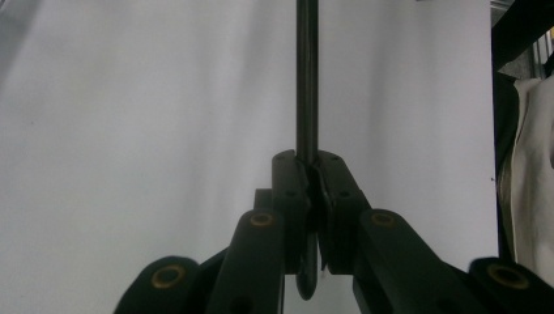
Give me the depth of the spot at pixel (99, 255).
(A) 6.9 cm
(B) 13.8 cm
B
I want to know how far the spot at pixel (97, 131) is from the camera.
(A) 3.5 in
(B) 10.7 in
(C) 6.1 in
C
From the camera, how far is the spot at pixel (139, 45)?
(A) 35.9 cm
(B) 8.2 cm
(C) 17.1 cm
C
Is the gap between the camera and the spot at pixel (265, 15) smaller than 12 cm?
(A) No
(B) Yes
A
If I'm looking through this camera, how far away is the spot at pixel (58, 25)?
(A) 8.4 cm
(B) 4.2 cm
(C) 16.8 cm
C
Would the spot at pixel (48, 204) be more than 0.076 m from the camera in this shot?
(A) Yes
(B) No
A
